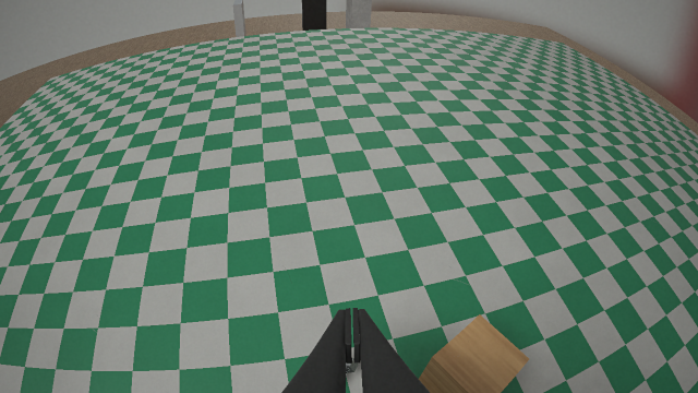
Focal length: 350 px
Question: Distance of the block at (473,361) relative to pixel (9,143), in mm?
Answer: 565 millimetres

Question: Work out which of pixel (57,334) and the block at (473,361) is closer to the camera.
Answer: The block at (473,361)

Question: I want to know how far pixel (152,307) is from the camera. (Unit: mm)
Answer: 174 millimetres

